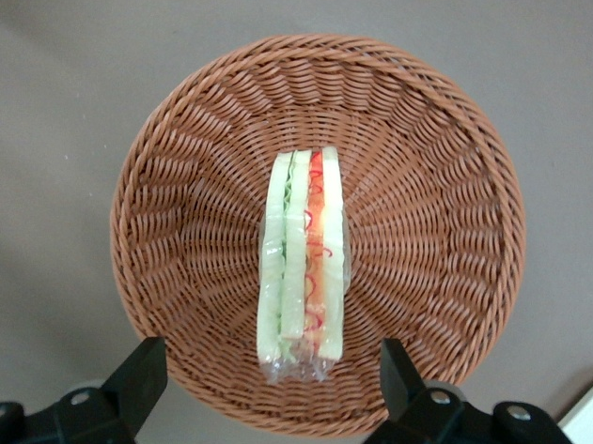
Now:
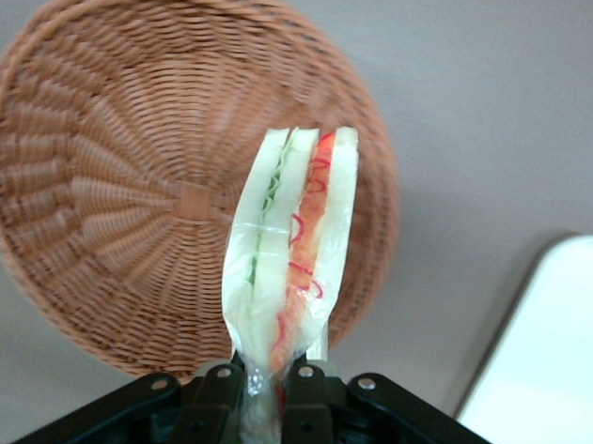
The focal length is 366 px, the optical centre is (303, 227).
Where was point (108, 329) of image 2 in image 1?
[179, 338]
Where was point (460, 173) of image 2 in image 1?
[548, 289]
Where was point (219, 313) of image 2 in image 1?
hidden
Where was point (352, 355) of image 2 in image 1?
hidden
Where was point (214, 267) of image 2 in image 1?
hidden
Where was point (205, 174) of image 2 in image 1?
hidden
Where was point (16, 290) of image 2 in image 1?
[81, 266]
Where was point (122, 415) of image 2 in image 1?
on the gripper
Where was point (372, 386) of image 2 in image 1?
on the gripper
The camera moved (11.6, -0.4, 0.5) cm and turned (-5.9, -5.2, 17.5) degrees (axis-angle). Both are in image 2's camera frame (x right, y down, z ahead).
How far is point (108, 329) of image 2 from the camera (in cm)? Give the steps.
Same point in image 1: (179, 338)
Lens distortion: small
Corrected for the turn = (179, 338) rotated by (5.9, 5.2, -17.5) degrees = (249, 322)
Shift in x = 249 - 108 = 141 px
Pixels from centre = 249 - 303 = -54 px
Depth = (focal length × move right - pixels from centre × move ahead) / shift = (366 × 11.6 - (-54) × 0.5) / 141 = (4245.6 - (-27)) / 141 = 4272.6 / 141 = 30.3 cm
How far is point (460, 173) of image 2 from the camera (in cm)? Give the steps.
Same point in image 1: (548, 289)
Lens distortion: small
Corrected for the turn = (548, 289) rotated by (5.9, 5.2, -17.5) degrees = (601, 168)
Shift in x = 601 - 460 = 141 px
Pixels from centre = 601 - 303 = 298 px
Depth = (focal length × move right - pixels from centre × move ahead) / shift = (366 × 11.6 - 298 × 0.5) / 141 = (4245.6 - 149) / 141 = 4096.6 / 141 = 29.1 cm
